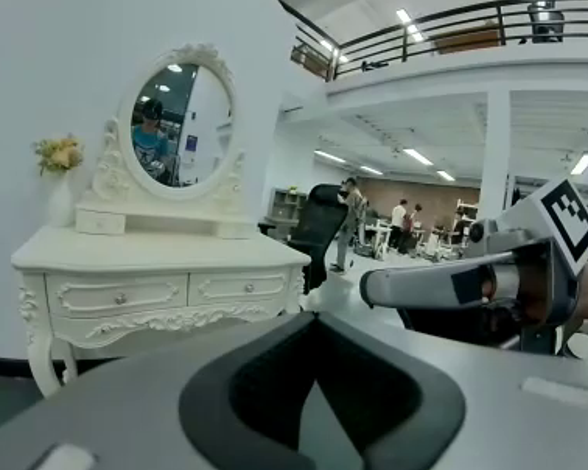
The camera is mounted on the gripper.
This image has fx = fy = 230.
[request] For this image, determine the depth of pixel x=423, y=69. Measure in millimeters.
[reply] About 1966mm
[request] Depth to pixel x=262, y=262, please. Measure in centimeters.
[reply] About 84.2cm
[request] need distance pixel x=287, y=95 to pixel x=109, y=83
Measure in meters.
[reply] About 2.901m
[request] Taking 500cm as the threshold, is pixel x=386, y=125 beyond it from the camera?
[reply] No
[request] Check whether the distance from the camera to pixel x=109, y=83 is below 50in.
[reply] Yes
